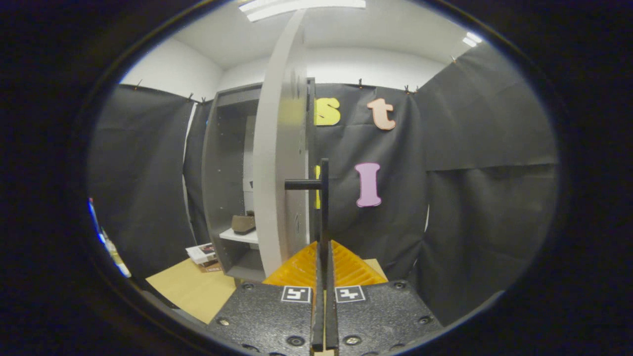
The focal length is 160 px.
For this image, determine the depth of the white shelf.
The camera is 50.6 cm from the white shelf.

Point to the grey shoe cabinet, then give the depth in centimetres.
225,173, 57.8 cm

